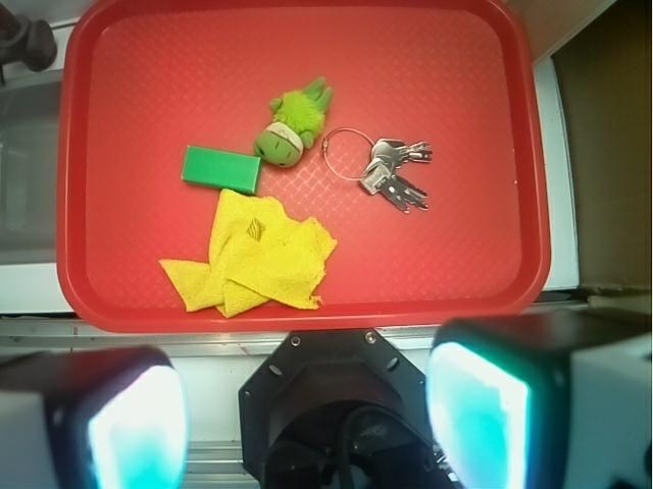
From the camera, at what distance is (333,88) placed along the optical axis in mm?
285

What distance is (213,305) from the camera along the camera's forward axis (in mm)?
265

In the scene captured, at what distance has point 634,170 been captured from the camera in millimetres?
229

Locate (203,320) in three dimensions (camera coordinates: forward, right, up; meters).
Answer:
(0.264, -0.084, -0.056)

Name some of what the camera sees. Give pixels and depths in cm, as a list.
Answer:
- tray [449, 61]: 29.0 cm
- green block [219, 168]: 26.5 cm

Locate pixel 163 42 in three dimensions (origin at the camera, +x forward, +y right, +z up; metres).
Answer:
(0.283, -0.129, 0.183)

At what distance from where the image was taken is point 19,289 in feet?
0.915

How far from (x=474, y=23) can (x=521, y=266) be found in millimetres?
225

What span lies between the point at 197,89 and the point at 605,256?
1.228 feet

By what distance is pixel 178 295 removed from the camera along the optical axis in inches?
10.84

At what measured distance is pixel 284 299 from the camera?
0.866 feet

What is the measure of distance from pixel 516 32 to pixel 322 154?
210mm

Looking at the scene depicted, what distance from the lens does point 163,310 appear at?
27.3 centimetres

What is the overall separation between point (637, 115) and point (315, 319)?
0.944ft

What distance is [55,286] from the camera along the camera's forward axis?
279 millimetres
